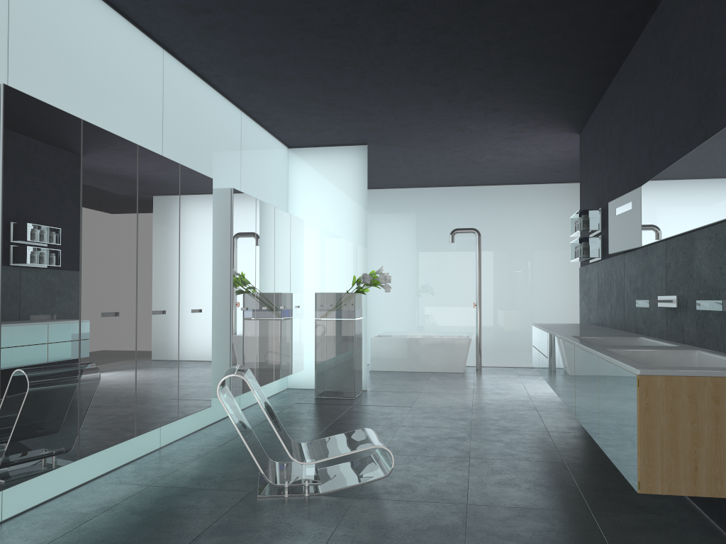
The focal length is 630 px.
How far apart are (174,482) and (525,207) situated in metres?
9.96

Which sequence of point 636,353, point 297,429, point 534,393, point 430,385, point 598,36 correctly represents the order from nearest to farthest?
point 636,353 → point 598,36 → point 297,429 → point 534,393 → point 430,385

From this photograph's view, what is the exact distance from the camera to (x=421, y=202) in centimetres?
1334

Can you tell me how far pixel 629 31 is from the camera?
5.59 metres

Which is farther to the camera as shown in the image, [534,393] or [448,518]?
[534,393]

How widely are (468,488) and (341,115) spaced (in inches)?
205

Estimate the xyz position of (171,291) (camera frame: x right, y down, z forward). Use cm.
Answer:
(-161, 5, 528)

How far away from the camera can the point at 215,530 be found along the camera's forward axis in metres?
3.79

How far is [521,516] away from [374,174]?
8.78 metres

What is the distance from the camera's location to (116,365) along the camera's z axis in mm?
4475

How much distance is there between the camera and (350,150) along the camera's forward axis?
9706 mm

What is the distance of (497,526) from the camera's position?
12.7ft

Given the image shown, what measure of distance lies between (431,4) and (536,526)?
13.1 ft

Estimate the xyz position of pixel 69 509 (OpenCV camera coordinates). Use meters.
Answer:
(-1.95, 1.49, 4.17)

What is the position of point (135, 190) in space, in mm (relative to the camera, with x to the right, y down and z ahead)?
(-1712, -720, 4735)

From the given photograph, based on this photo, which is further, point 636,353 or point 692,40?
point 692,40

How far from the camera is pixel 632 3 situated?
507 centimetres

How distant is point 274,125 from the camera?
28.3 ft

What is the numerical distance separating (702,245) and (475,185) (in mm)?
9255

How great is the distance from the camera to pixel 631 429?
2941mm

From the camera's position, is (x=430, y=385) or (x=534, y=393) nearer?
(x=534, y=393)

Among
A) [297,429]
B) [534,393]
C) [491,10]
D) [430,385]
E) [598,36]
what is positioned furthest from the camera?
[430,385]

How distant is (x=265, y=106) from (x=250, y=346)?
298cm
